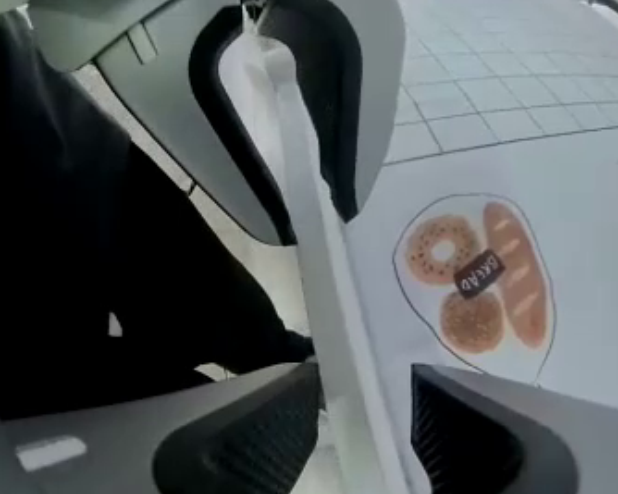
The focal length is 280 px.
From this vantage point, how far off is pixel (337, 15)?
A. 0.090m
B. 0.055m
A. 0.090m
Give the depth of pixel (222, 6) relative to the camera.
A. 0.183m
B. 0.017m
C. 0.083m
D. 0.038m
C. 0.083m
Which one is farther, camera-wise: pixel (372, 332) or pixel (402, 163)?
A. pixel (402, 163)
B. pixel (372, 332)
A. pixel (402, 163)
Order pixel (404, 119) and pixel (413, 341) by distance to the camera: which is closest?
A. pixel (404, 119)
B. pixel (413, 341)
B. pixel (413, 341)
